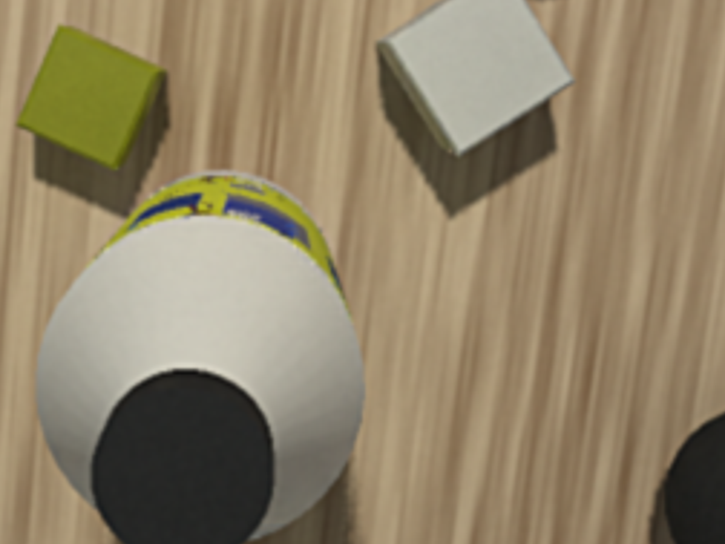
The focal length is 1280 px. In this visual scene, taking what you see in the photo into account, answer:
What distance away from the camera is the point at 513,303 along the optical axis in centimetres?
39.0

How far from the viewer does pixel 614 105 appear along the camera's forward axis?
382 mm

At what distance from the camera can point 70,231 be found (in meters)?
0.376

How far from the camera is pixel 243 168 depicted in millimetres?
377

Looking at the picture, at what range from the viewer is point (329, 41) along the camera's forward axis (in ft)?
1.223
